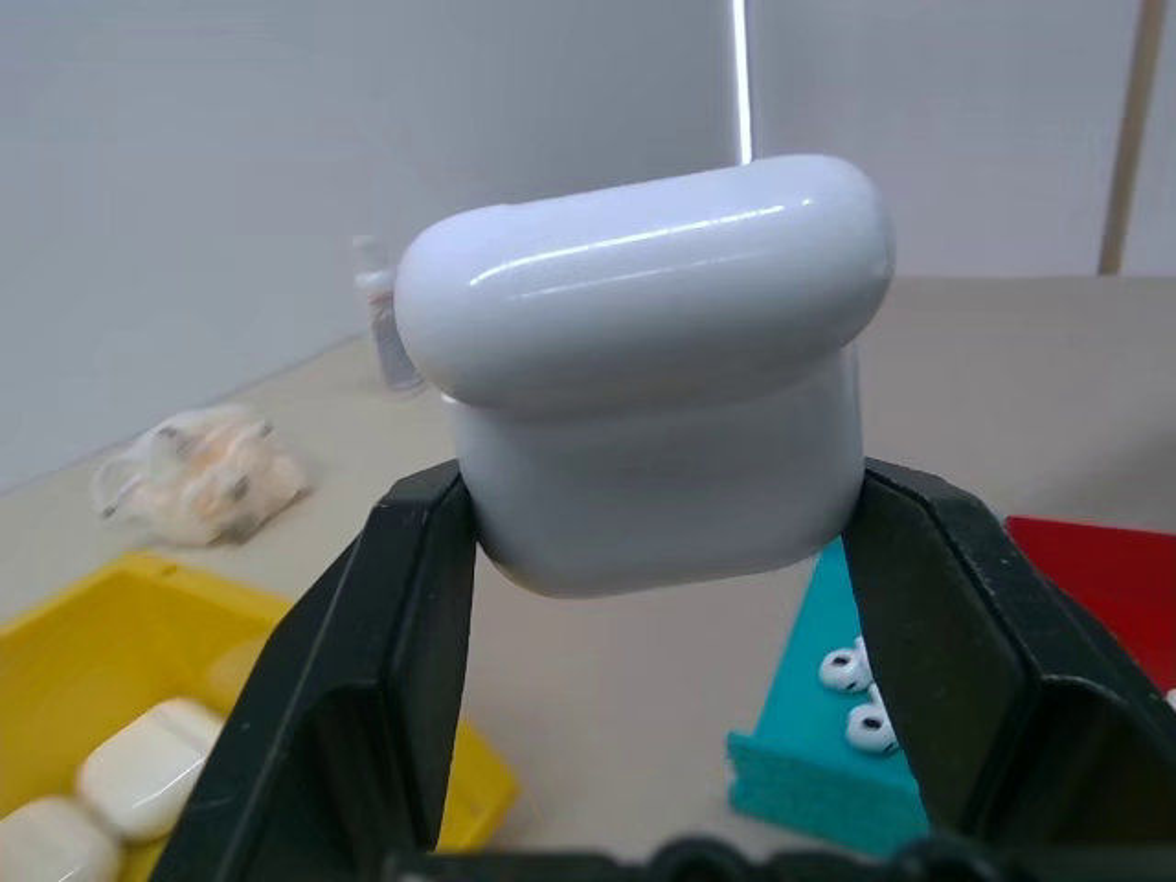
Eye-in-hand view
How wide is the small glossy white plastic case near (647, 377) from the gripper's point of view? Tell me briefly.
Answer: 4.4 cm or so.
Give the depth of the small glossy white plastic case near (647, 377) relative to the camera. Tell me briefly.
Answer: 7.2 cm from the camera.
